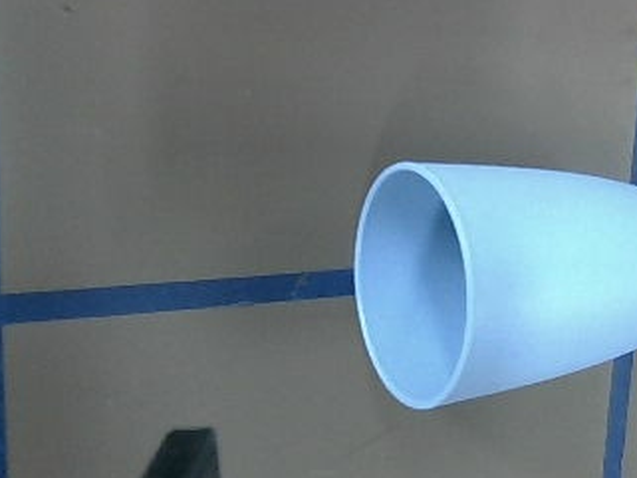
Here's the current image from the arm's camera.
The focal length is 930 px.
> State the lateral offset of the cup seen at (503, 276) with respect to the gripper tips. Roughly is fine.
About 7 mm right, I think.
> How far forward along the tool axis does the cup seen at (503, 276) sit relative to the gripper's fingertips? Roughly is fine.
Still 111 mm.
